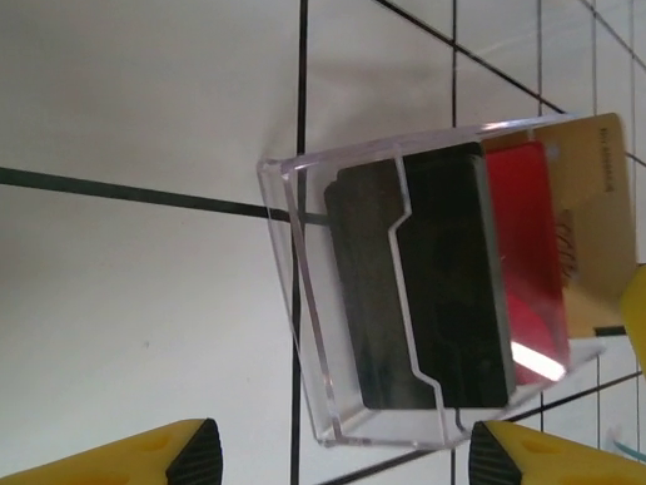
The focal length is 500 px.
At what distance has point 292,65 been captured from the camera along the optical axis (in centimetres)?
18.3

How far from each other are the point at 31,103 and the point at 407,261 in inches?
4.66

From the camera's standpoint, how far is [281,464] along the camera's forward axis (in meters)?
0.17

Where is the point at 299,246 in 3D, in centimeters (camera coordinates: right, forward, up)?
(-0.8, 18.0, -0.1)

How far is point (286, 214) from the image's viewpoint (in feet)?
0.58

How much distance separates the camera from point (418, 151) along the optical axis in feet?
0.56

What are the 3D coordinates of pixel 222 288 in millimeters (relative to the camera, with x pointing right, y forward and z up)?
(-32, 158, -15)

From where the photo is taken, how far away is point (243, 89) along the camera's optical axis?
0.17 metres

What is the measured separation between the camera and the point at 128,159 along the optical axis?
0.462 feet

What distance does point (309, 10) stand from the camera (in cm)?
19.0

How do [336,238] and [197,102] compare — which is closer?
[197,102]

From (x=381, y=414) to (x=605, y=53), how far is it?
379mm

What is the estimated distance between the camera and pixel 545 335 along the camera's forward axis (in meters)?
0.18

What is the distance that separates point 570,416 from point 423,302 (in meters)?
0.24

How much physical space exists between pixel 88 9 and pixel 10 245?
6.6cm

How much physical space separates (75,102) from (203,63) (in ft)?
0.14

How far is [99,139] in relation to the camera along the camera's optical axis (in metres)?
0.14

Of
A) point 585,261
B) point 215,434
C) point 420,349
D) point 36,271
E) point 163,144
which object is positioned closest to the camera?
point 215,434

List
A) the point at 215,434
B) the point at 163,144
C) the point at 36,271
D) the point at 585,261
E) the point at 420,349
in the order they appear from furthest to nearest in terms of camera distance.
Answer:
the point at 585,261 > the point at 420,349 > the point at 163,144 > the point at 36,271 > the point at 215,434

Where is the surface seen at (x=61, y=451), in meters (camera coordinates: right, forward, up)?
(-0.066, 0.124, -0.053)

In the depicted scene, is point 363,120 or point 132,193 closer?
point 132,193

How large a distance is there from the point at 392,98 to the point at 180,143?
4.18 inches

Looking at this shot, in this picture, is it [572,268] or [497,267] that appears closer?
[497,267]
